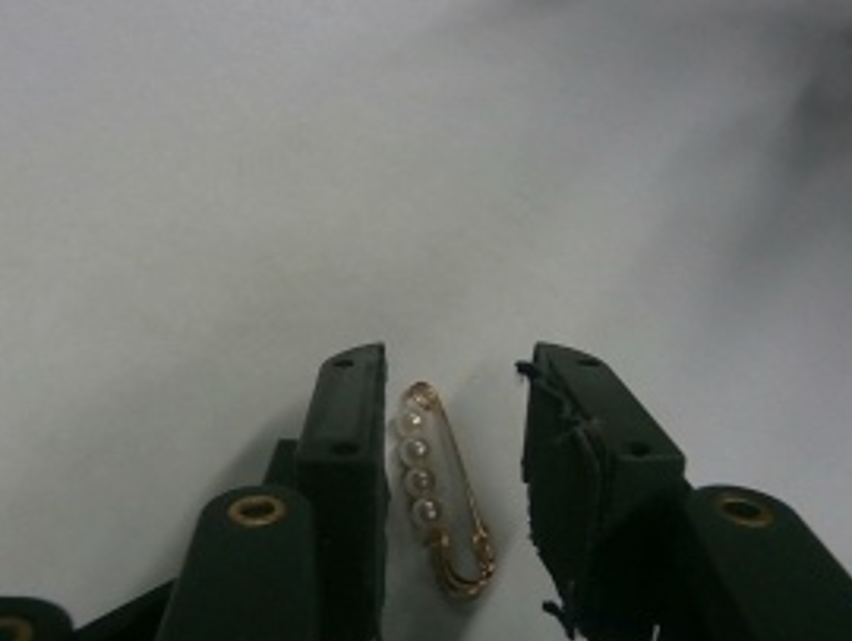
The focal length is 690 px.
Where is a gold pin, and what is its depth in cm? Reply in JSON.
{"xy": [443, 491], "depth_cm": 12.0}
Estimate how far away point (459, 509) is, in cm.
11.8
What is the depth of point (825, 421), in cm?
13.9
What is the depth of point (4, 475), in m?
0.111
